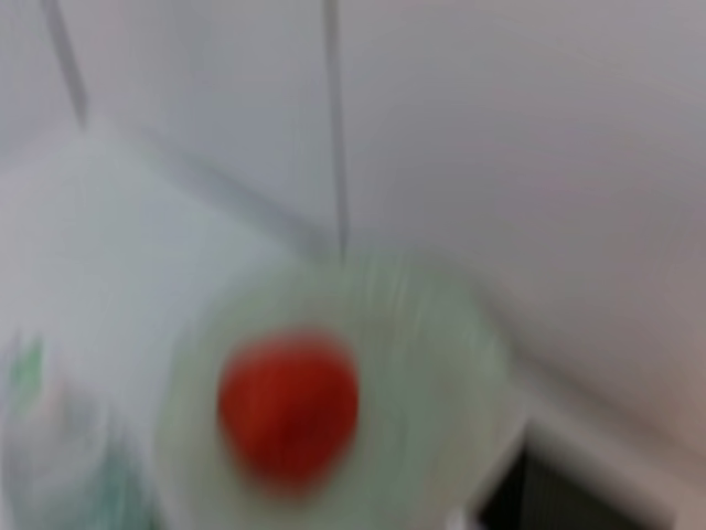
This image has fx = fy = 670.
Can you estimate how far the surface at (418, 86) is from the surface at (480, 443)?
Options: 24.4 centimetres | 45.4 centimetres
24.4 centimetres

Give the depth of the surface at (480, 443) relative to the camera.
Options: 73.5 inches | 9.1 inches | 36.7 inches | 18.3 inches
18.3 inches

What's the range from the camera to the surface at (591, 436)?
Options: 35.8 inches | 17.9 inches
17.9 inches

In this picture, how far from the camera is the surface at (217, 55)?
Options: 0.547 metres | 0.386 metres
0.547 metres

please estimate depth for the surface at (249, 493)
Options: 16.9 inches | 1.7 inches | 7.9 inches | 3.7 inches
16.9 inches

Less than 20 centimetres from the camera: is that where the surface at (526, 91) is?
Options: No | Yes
No

